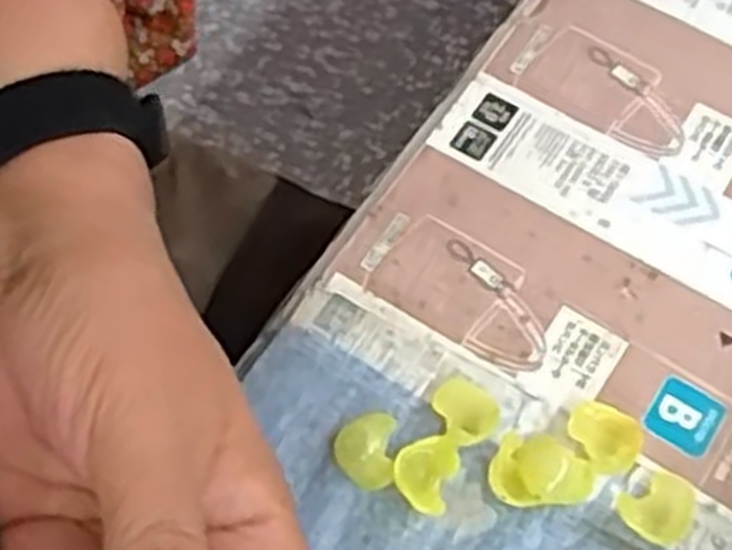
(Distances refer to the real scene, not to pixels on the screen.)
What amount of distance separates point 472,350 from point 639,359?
5.2 cm

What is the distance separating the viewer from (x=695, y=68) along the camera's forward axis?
0.38m

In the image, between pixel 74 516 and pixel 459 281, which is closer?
pixel 74 516

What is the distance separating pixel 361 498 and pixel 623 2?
0.21 m

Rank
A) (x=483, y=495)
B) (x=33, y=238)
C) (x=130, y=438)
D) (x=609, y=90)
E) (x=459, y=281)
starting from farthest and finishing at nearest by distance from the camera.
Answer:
(x=609, y=90) → (x=459, y=281) → (x=483, y=495) → (x=33, y=238) → (x=130, y=438)

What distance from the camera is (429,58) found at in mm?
1303

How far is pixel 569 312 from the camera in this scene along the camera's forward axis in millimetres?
332

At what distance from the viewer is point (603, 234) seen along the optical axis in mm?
346

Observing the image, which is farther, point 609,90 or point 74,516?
point 609,90

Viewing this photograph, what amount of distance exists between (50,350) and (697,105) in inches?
9.62

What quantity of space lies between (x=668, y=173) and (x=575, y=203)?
35 mm

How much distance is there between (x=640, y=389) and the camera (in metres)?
0.32

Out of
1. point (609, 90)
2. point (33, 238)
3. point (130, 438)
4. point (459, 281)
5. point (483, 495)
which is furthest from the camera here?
point (609, 90)

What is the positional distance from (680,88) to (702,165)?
1.30 inches

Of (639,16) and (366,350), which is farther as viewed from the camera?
(639,16)

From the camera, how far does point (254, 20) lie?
1336 millimetres

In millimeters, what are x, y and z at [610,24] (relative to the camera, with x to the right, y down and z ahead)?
(92, -93, 386)

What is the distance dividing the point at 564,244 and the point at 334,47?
1.02m

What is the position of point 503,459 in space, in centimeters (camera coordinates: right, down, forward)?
(4.1, 5.5, 30.4)

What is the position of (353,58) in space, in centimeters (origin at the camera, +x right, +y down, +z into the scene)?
(-1.6, -27.5, 130.8)

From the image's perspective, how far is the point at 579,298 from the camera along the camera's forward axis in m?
0.34

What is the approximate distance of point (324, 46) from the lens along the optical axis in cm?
131.9

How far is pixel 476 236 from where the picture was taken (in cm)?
34.6
